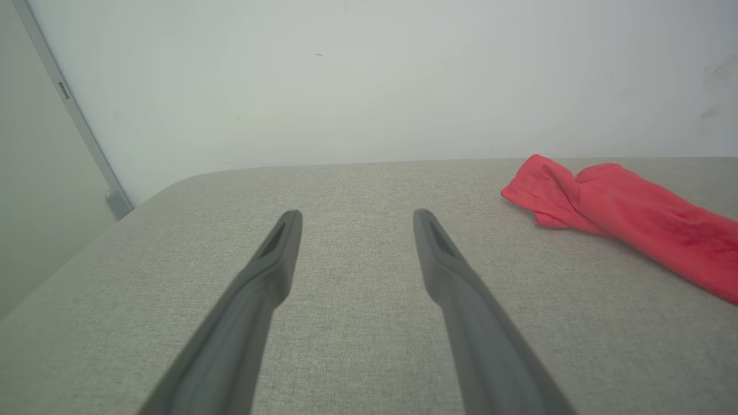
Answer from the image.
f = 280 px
**Question:** When you look at this photo, can you tell me which of the two, point (539, 24) or point (165, 232), is positioned farther away from the camera that took it?
**Answer:** point (539, 24)

**Question:** Determine whether point (599, 287) is positioned at a distance of less than 42 cm from the camera. Answer yes or no.
**Answer:** yes

**Question:** Based on this photo, what's the distance between point (539, 24) and point (599, 287)?
**Answer:** 52.3 cm

**Question:** Which one is closer to the lens, the garment at (629, 212) or point (412, 336), in this image?
**Answer:** point (412, 336)

**Question:** I wonder if point (129, 187) is further away from the camera than point (145, 51). Answer yes or no.
**Answer:** yes

**Question:** In the actual world, point (412, 336) is how far from the garment at (629, 212)?
**Answer:** 21.7 cm

**Question:** Please tell me the depth of point (557, 18) as seen from the camera.
**Answer:** 51.4 cm

**Question:** Give the 3D distance separating point (165, 232) and point (145, 51).
**Answer:** 49.1 cm

